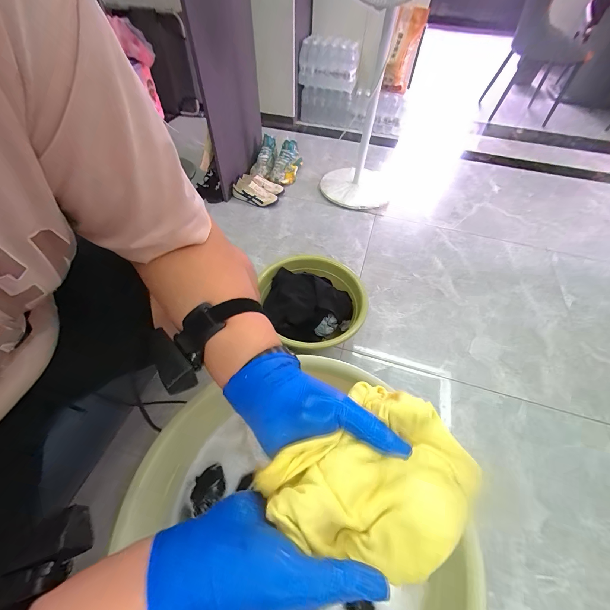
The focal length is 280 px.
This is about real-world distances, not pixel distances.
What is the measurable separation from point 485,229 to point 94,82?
153.8 cm

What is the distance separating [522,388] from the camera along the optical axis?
0.897m

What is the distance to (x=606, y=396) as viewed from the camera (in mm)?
881

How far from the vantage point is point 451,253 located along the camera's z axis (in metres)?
1.250

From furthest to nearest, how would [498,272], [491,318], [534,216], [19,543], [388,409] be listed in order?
[534,216], [498,272], [491,318], [19,543], [388,409]

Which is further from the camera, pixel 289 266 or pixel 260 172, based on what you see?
pixel 260 172

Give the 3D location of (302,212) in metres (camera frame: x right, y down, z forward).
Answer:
(-0.010, -0.465, 1.396)

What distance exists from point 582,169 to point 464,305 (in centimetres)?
128.4

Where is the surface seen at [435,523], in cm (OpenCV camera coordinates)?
(10.0, 16.7, 21.3)

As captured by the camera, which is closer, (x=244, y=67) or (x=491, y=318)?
(x=491, y=318)

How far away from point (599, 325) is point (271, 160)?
1.628m

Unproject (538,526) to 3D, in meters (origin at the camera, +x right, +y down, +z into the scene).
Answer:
(0.581, 0.549, 0.691)

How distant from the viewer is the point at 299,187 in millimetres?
1548

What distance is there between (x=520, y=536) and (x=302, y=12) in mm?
2654

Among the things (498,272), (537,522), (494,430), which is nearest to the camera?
(537,522)

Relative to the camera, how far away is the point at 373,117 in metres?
1.593

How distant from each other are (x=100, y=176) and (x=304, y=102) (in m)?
2.083

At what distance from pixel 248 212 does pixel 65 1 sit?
1.280 m

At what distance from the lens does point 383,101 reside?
5.351 ft

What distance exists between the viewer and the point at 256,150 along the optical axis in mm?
1516

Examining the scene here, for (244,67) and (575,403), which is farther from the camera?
(244,67)

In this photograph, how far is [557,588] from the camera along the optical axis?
0.628 m

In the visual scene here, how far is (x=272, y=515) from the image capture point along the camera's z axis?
0.733 ft
